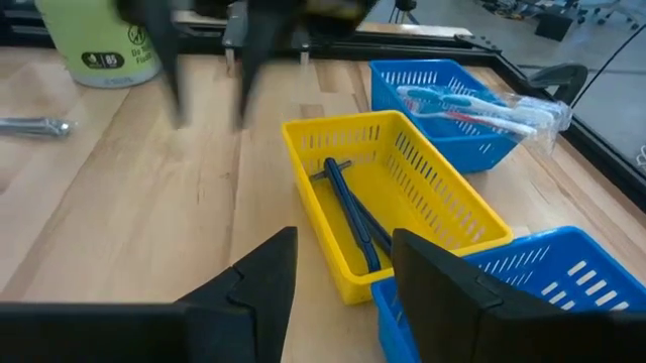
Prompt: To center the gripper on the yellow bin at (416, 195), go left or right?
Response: right

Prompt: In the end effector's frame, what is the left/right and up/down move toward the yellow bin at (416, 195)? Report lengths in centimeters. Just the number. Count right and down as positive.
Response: 7.0, 5.1

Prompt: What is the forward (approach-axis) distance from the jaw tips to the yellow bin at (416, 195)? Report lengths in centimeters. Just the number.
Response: 16.0

